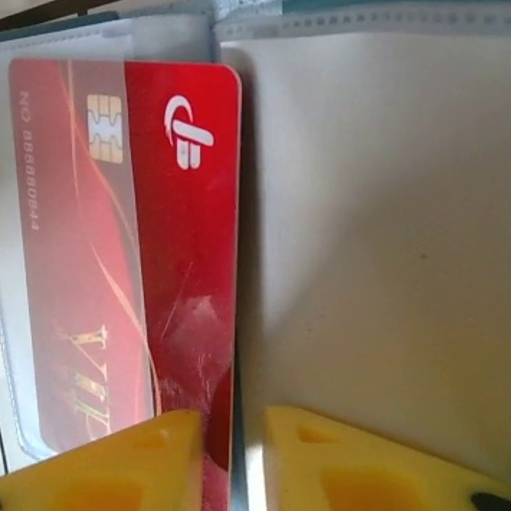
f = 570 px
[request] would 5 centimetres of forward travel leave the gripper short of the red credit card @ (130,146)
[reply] No.
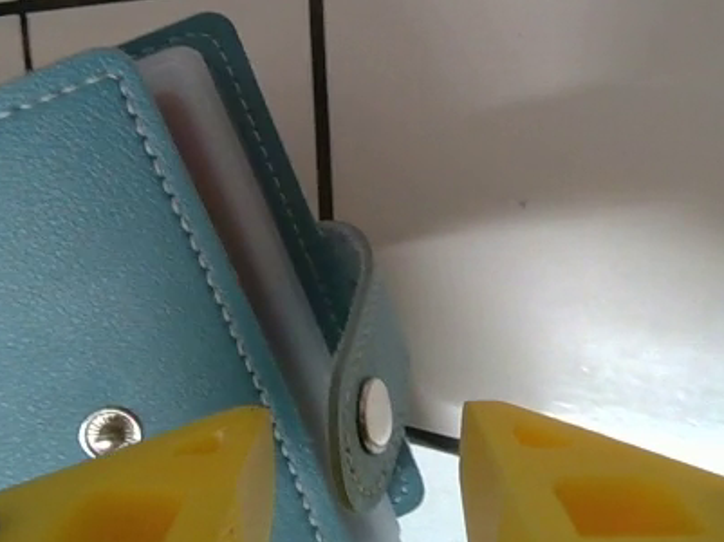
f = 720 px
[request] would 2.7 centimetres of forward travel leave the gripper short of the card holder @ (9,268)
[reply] No.
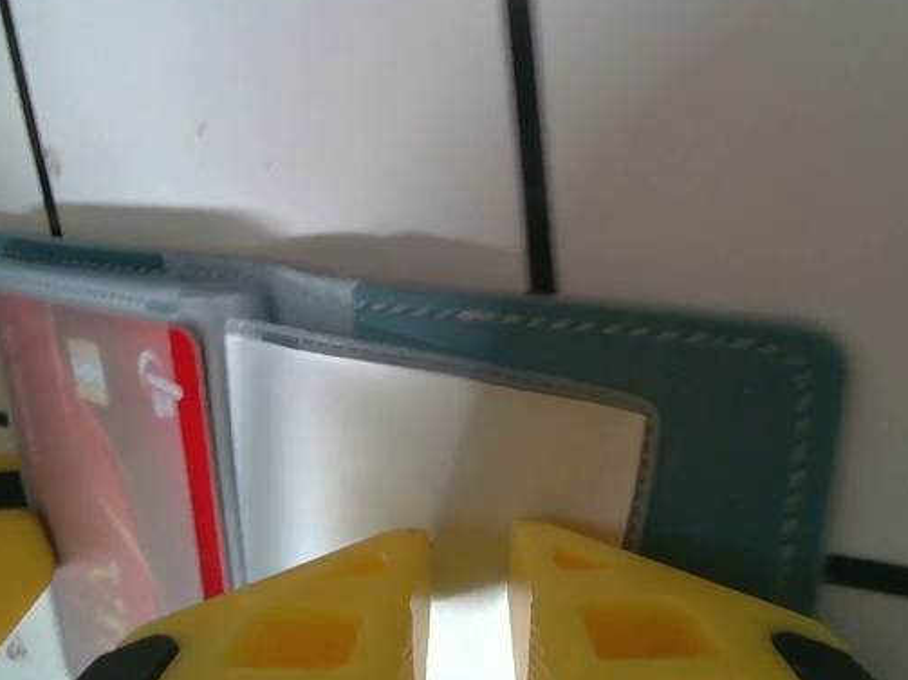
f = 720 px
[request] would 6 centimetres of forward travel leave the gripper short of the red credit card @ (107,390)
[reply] No.
